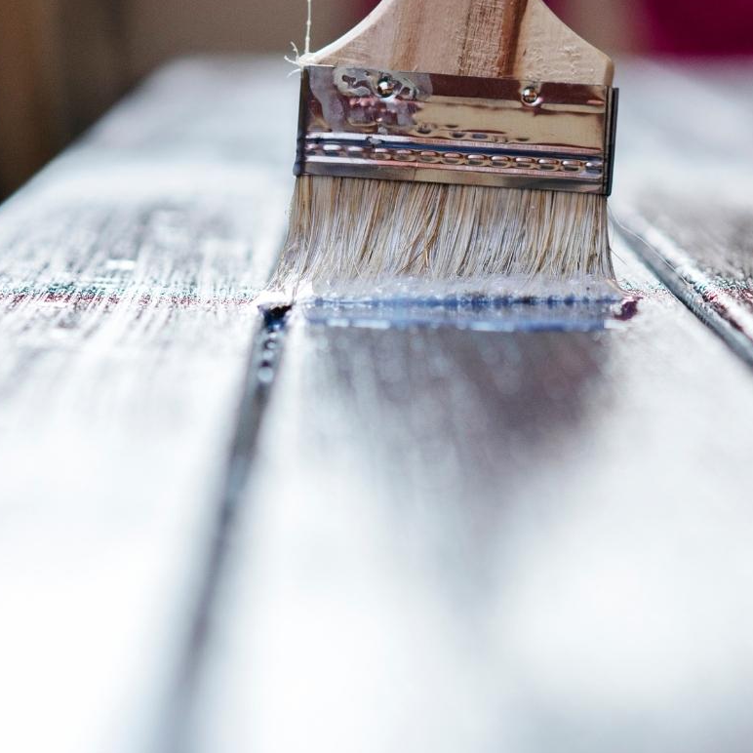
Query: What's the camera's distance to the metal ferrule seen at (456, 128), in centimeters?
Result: Approximately 45.7 cm.
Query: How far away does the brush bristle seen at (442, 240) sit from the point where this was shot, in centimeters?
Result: Approximately 45.5 cm.
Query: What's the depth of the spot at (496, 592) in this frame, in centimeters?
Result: Approximately 37.9 cm.
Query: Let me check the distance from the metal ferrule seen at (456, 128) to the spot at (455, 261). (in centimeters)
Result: Approximately 2.9 cm.
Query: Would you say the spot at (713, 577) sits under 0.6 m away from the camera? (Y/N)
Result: Y.
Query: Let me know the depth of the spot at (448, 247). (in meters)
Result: Approximately 0.455 m.
